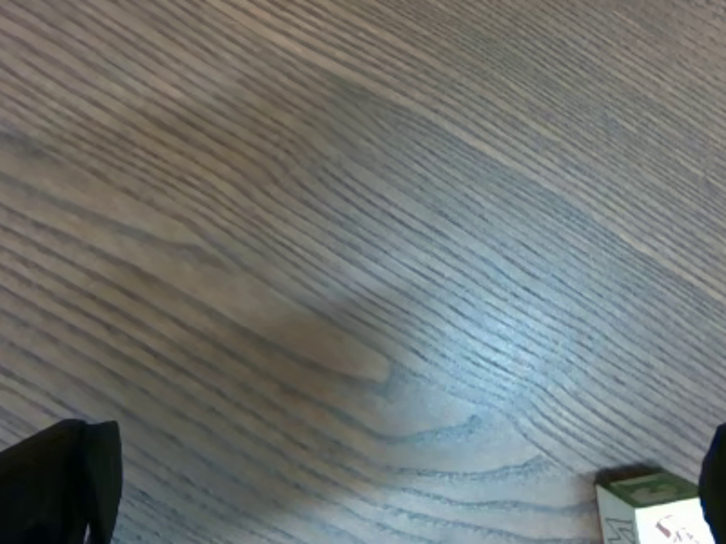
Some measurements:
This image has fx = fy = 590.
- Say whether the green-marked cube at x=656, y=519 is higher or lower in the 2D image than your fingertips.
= lower
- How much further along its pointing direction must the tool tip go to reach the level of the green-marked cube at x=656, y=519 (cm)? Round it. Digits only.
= 7
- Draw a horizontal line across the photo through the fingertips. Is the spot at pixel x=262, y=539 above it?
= no
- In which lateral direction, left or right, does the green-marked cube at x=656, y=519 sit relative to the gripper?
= right
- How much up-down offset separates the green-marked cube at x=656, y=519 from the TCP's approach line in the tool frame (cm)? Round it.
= down: 10
